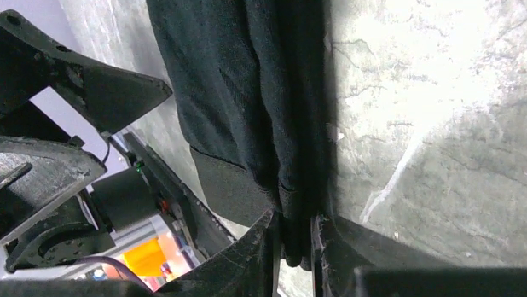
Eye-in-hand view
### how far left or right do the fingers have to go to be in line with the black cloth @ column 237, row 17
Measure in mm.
16 mm left.

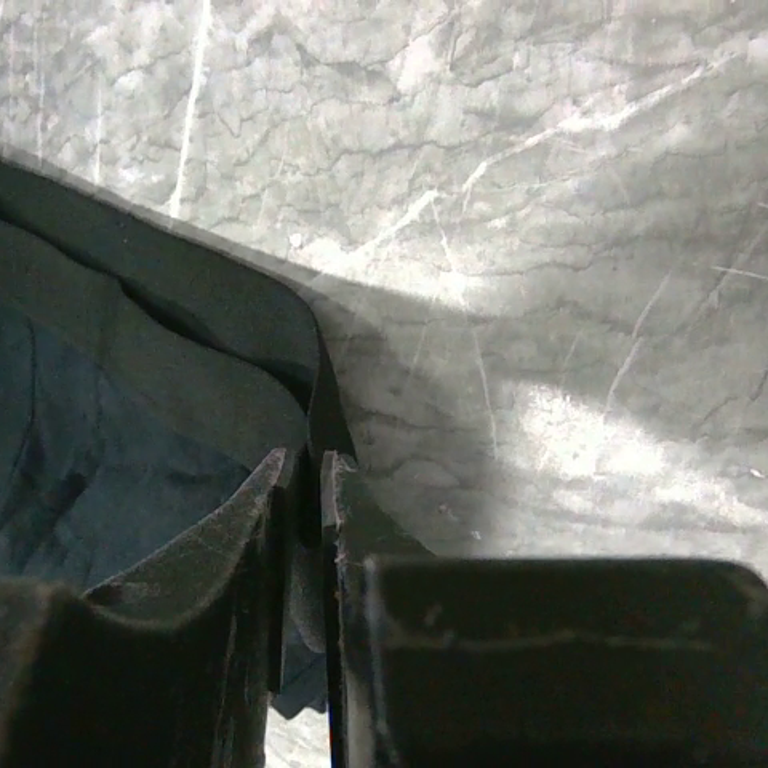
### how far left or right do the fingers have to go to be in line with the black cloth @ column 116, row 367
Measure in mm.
79 mm left.

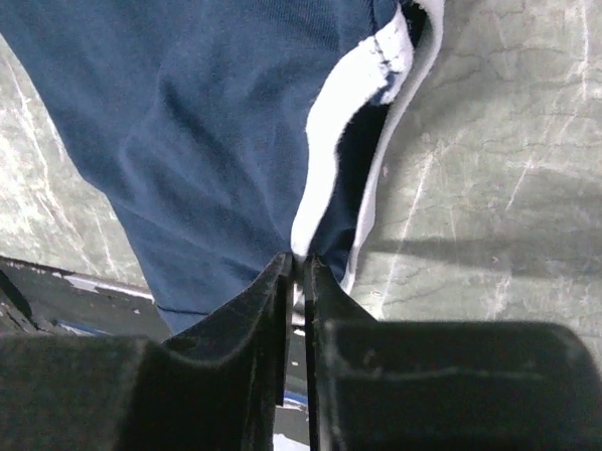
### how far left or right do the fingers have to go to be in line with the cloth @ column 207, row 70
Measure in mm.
26 mm left.

